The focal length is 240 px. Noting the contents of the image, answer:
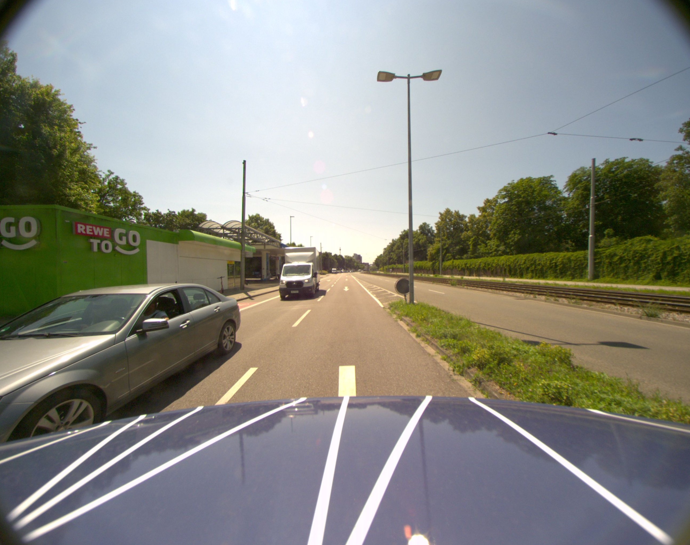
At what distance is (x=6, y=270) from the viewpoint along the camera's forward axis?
8.20m

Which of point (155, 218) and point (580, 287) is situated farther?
point (155, 218)

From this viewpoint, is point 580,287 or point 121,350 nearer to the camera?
point 121,350

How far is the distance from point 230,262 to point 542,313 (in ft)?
68.3

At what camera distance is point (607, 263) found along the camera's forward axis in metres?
19.5

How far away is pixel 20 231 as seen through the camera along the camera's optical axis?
8.04 metres

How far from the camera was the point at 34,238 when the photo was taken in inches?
317

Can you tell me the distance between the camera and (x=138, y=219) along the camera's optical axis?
139 feet

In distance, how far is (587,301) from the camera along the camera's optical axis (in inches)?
431

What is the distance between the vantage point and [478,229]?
48.5 meters

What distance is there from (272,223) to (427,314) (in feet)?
205

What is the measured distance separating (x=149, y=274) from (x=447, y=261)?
49539 millimetres

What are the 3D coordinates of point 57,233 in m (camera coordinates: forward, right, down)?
(8.27, -9.61, -1.29)

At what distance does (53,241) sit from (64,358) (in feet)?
30.2

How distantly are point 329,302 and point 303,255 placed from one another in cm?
499

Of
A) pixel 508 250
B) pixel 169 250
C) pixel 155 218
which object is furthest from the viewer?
pixel 155 218

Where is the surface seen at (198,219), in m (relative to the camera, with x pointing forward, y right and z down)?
(54.90, -32.57, -11.70)

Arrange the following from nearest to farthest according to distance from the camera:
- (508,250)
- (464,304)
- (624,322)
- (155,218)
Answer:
(624,322) → (464,304) → (508,250) → (155,218)

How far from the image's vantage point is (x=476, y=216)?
49991 mm

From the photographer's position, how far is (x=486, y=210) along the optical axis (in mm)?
48941

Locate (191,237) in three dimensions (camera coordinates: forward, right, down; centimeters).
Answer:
(1403, -875, -196)

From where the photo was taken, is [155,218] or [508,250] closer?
[508,250]

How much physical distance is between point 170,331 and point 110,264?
981 cm
